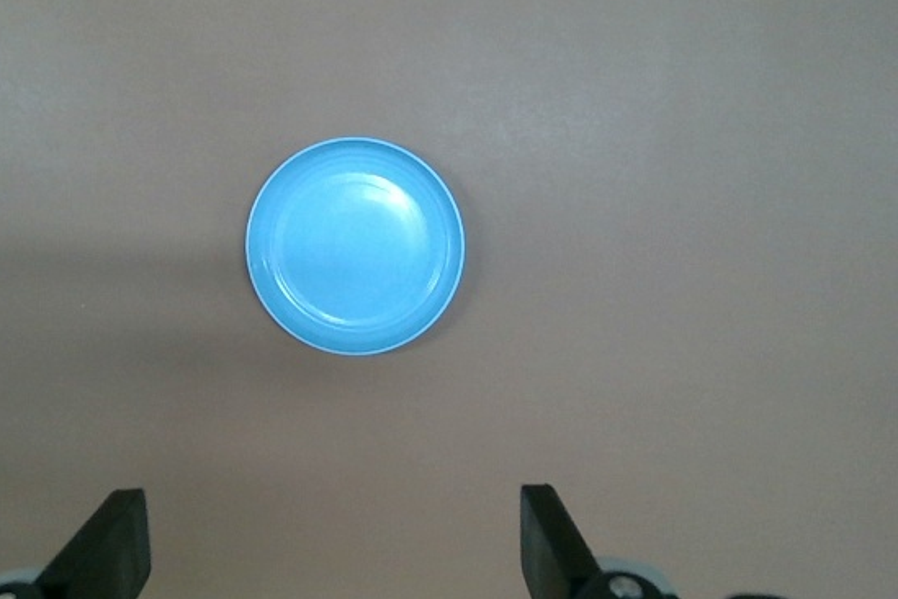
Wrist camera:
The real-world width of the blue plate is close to 20 cm.
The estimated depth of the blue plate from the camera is 59 cm.
